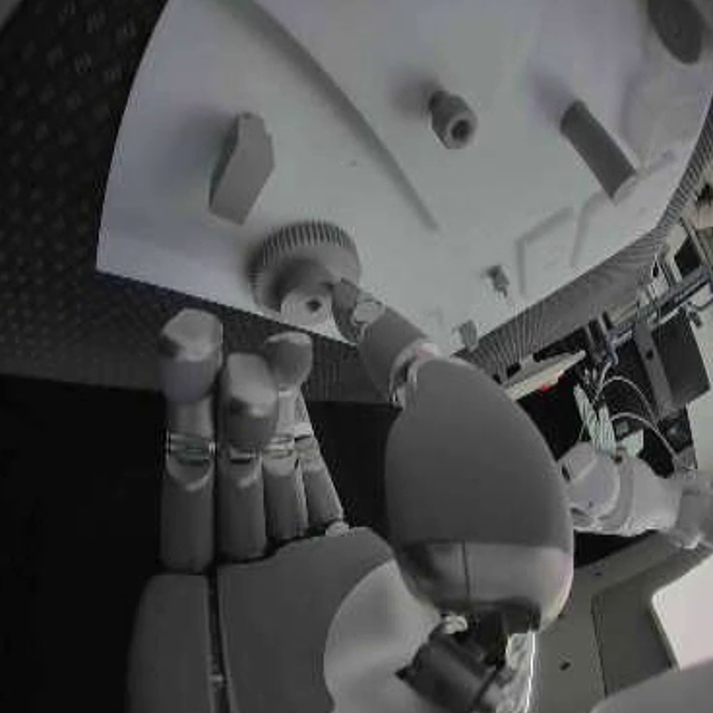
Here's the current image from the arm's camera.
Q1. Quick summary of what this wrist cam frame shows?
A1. A jointed robot hand is reaching toward a ridged round part on a pale surface, with a few other small parts spread around and cables and equipment off to the right.

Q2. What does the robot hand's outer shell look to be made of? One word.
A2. Plastic

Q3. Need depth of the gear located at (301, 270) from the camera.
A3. Its depth is about 12.2 centimeters.

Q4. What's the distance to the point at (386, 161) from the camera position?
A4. It's roughly 10.2 centimeters from the lens.

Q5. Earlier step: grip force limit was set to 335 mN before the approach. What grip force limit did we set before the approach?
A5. The grip force limit was set to 335 mN.

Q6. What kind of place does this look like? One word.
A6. Lab

